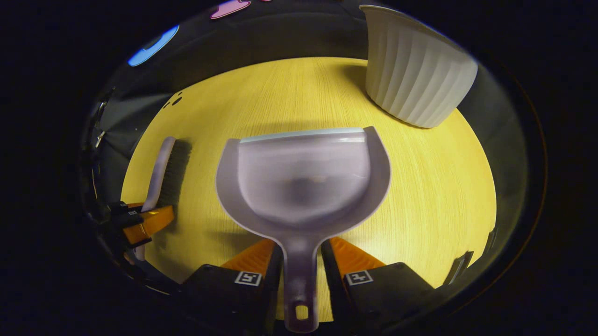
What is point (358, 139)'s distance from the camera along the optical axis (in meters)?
0.17

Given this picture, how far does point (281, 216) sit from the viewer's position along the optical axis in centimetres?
15.5

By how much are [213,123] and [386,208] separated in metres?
0.33

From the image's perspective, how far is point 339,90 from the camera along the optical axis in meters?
0.25

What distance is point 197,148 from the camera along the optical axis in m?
0.23

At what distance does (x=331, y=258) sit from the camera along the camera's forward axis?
9.1 cm

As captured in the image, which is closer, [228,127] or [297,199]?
[297,199]

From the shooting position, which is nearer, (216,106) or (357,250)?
(357,250)

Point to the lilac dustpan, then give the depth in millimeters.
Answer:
[303, 182], 170 millimeters

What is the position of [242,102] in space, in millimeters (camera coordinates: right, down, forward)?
(-118, -161, 259)

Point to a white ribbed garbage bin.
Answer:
(415, 69)

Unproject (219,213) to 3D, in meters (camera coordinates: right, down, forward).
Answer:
(-0.110, 0.065, 0.177)

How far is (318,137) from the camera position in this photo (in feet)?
0.57

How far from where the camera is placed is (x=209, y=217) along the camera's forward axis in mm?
176

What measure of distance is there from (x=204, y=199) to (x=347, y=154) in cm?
21.1

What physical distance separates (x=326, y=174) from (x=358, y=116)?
0.13 m

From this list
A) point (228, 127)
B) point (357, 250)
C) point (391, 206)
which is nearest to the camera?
point (357, 250)

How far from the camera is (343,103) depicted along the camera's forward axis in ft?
0.76

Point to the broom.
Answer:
(158,171)

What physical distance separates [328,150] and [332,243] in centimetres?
11.8
